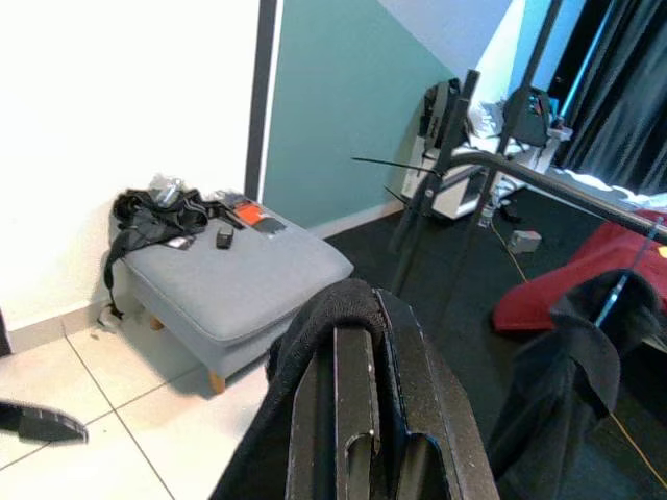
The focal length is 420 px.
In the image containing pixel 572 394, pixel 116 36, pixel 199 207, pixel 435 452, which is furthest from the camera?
pixel 199 207

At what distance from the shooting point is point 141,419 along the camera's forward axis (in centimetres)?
114.7

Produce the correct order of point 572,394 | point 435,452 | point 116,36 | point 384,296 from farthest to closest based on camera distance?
point 116,36 → point 572,394 → point 384,296 → point 435,452

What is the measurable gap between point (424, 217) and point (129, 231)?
866 millimetres

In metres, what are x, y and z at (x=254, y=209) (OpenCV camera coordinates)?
(-0.261, -0.121, 1.420)

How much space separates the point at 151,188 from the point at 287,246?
448 millimetres

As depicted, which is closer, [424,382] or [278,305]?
[424,382]

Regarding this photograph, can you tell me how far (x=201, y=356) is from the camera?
112.6 cm

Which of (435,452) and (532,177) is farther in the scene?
(532,177)

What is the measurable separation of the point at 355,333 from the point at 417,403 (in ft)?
0.059

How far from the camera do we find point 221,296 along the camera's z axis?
1.062 metres

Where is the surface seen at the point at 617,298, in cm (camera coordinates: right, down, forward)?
(33.6, 6.2, 49.4)

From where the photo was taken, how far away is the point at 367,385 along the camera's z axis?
2.79 inches

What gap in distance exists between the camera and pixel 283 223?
1406mm

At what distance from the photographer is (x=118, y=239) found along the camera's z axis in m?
1.152

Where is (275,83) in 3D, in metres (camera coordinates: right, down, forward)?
(-0.195, -0.557, 1.445)

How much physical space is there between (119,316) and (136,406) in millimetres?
286

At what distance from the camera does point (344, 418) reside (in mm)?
66

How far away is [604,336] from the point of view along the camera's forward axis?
45.8 cm

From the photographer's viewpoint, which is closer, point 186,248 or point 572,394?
point 572,394

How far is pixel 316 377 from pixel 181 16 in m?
1.279

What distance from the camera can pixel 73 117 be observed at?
1054 millimetres

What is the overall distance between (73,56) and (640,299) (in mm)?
1205
